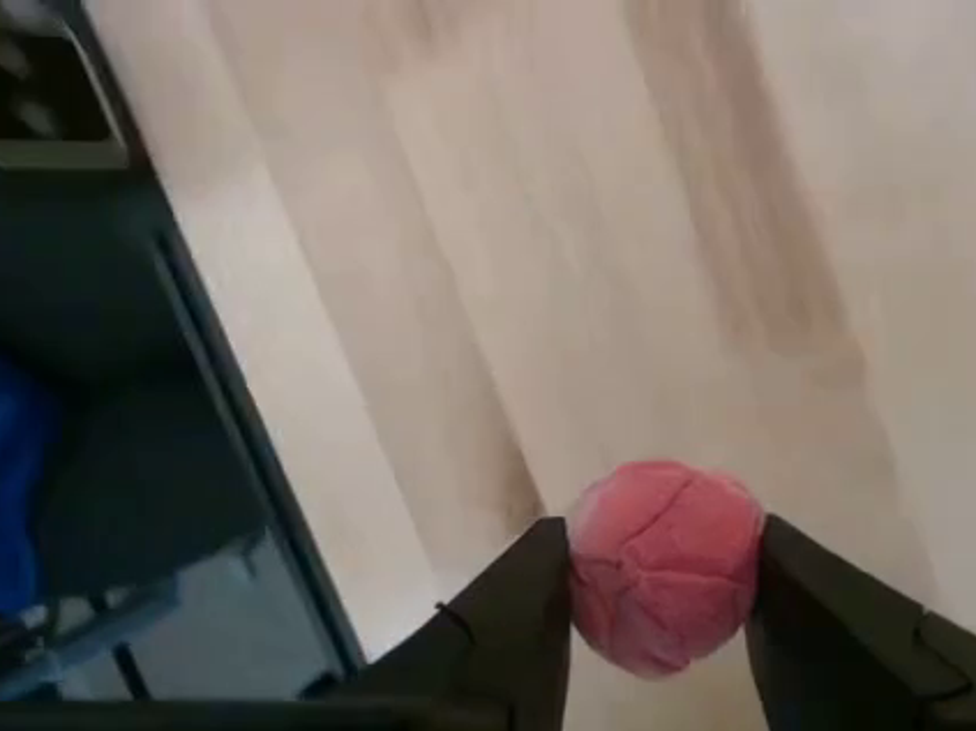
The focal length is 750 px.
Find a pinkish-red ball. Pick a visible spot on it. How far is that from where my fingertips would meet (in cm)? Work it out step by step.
Where the fingertips would meet: pixel (654, 545), depth ~ 10.9 cm
Pinkish-red ball: pixel (663, 520), depth ~ 9.3 cm
Ahead = object depth - fingertip depth = 9.3 - 10.9 = -1.6 cm
Right of the fingertips ~ -0.1 cm
Down from the fingertips ~ -0.6 cm
Total distance = sqrt(ahead**2 + right**2 + down**2) = sqrt((-1.6)**2 + (-0.1)**2 + (-0.6)**2) = 1.7 cm
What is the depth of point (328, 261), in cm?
21.8
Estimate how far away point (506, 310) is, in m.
0.199
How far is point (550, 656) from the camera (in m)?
0.077
